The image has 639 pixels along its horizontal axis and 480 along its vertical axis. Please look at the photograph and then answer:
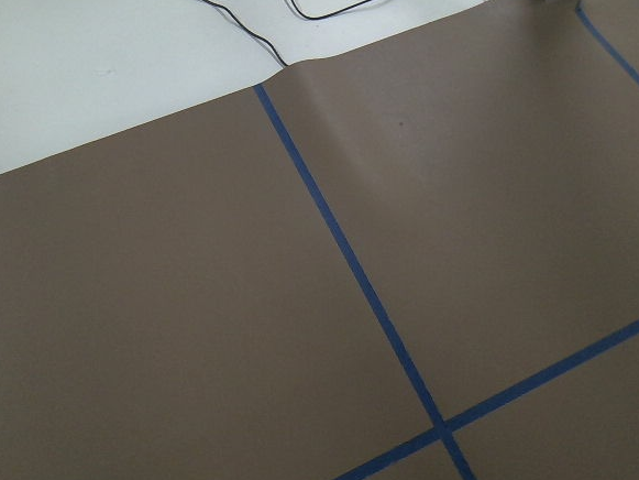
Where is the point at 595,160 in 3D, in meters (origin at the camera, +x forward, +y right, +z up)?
(0.535, 0.287, 0.083)

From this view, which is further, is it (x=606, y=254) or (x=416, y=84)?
(x=416, y=84)

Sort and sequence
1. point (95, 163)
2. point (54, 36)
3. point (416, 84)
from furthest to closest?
point (54, 36) > point (416, 84) > point (95, 163)

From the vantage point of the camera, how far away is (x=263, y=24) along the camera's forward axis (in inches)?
29.67

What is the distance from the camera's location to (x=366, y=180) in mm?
520

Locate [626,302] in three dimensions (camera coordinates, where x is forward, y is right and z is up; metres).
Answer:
(0.470, 0.280, -0.057)

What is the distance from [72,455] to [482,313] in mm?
365

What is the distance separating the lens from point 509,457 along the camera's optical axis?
41.2cm

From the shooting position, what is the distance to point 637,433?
1.383 feet

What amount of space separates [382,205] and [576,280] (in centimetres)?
19.3

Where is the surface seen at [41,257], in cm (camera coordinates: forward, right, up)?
(47.8, -26.2, -1.6)

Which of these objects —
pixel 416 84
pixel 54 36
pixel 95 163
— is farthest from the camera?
pixel 54 36

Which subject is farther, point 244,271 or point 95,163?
point 95,163

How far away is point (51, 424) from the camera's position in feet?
1.364

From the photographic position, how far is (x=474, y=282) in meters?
0.475

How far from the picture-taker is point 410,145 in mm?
539

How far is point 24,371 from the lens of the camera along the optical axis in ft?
1.421

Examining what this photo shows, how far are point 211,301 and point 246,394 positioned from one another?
0.090 metres

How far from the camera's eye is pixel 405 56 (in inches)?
23.27

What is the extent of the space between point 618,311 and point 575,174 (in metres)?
0.145

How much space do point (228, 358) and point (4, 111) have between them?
49.4 centimetres

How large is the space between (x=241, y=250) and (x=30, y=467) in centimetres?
24.6

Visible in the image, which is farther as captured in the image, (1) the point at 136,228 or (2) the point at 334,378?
(1) the point at 136,228
